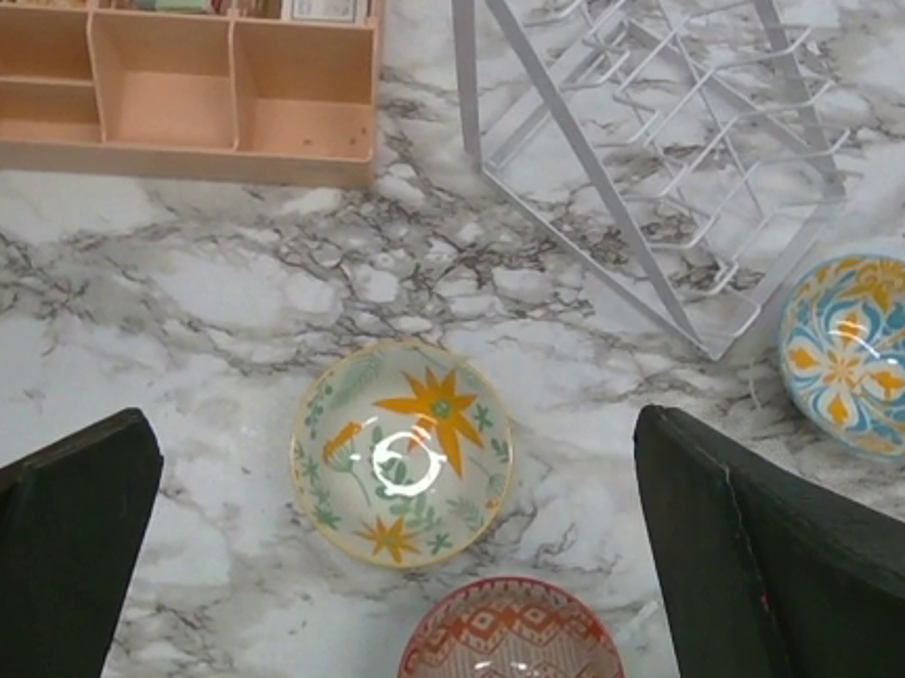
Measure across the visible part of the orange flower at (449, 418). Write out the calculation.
Real span ≈ 5.6 cm
Opposite edges: (408, 381), (480, 446)
Span in pixels = √((480 − 408)² + (446 − 381)²) = 97 px
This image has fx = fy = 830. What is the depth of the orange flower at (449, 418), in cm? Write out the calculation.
Depth = focal length × real span / span in pixels = 830 × 5.6 / 97 = 47.9 cm
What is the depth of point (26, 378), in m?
0.50
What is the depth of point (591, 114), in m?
0.56
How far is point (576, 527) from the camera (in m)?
0.49
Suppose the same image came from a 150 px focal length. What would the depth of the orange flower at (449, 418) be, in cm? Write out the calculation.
Depth = focal length × real span / span in pixels = 150 × 5.6 / 97 = 8.7 cm
